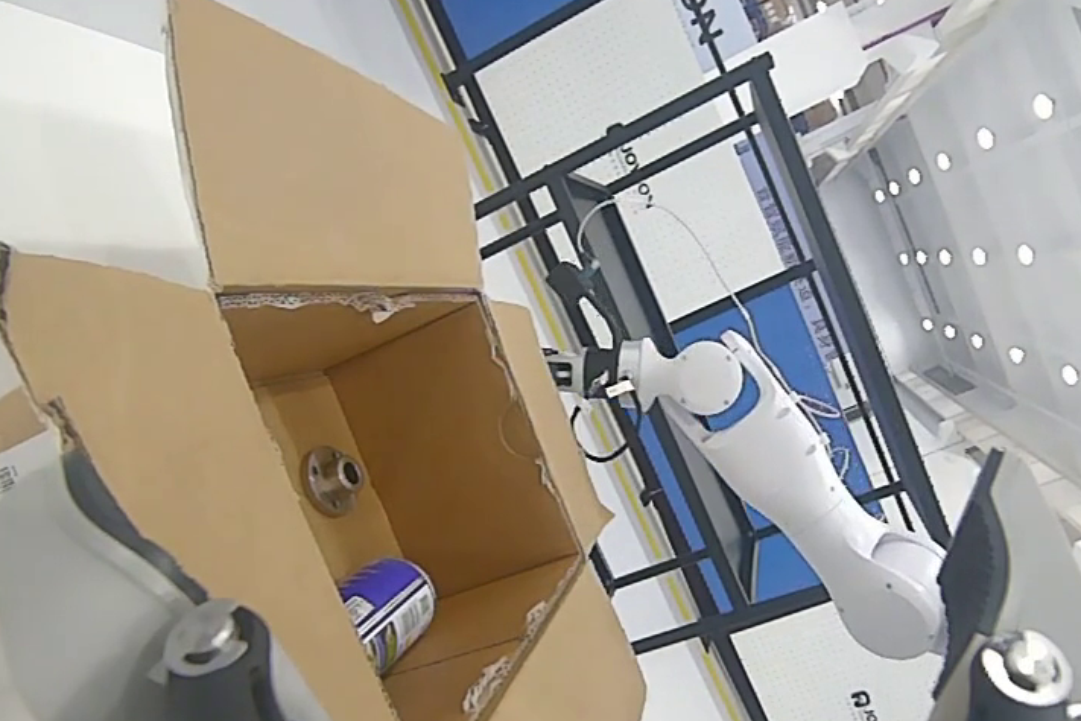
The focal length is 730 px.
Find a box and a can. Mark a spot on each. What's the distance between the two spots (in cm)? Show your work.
Box: at (285, 155), depth ≈ 33.8 cm
Can: at (393, 601), depth ≈ 47.9 cm
Difference in the image plane ≈ 24.3 cm
Depth difference = 47.9 - 33.8 = 14.1 cm
Straight-line distance = √(difference in the image plane² + depth difference²) = √(24.3² + 14.1²) = 28.1 cm
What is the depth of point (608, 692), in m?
0.52
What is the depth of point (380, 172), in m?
0.43
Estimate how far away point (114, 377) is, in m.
0.21
